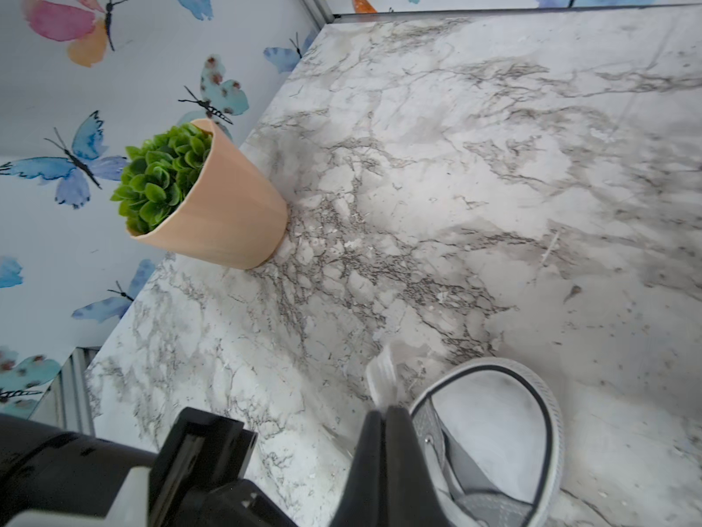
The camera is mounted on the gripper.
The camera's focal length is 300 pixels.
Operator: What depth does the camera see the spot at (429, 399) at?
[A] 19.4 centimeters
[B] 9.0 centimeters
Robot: [A] 19.4 centimeters
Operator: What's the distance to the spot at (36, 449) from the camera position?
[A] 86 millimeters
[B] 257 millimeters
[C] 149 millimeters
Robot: [C] 149 millimeters
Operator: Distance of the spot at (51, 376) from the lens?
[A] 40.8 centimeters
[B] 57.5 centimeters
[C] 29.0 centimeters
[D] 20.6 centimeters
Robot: [B] 57.5 centimeters
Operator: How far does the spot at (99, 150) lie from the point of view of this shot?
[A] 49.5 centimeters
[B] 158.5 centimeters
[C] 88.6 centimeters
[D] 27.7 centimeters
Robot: [A] 49.5 centimeters
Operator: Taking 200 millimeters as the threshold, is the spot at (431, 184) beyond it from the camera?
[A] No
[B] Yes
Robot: [B] Yes
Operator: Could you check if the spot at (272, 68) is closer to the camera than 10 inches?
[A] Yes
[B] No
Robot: [B] No
